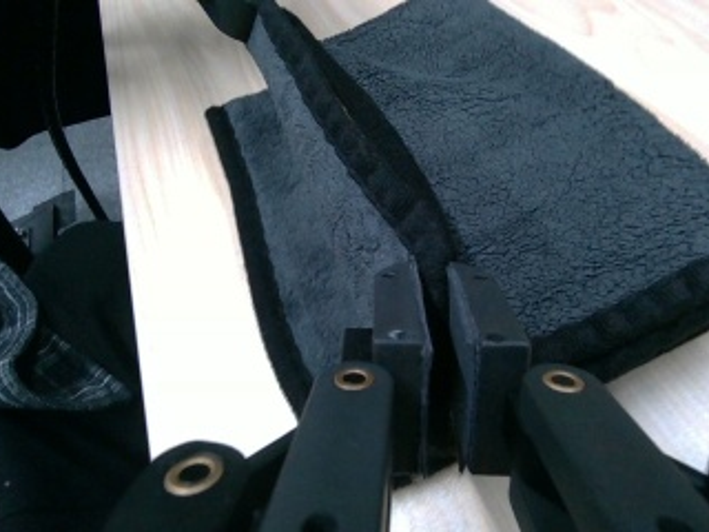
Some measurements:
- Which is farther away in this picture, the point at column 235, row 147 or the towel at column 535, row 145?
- the point at column 235, row 147
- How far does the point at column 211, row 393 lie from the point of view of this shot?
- 6.3 inches
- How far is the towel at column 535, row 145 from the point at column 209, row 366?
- 5.4 inches
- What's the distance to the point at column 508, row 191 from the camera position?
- 6.2 inches
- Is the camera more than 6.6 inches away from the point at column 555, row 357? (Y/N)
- N
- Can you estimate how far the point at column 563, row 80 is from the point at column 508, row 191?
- 2.4 inches
